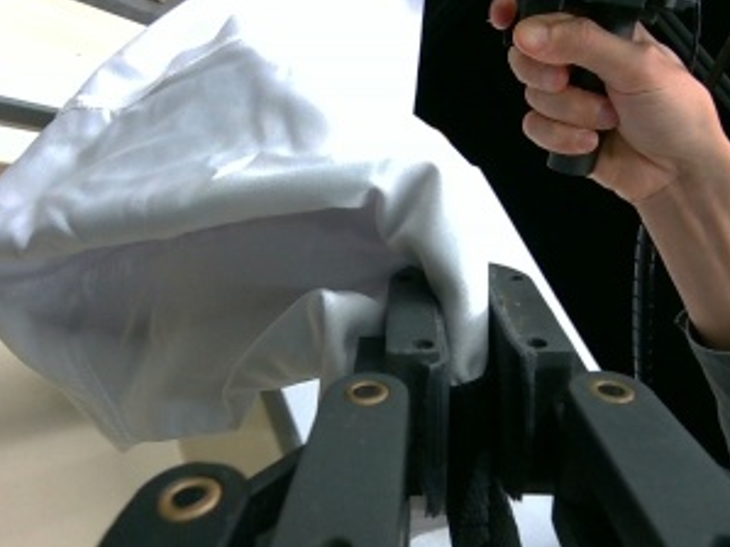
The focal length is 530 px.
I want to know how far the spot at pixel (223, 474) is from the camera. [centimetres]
about 6.1 cm

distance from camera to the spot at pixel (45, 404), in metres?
about 0.266 m

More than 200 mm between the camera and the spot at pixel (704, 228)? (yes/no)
yes

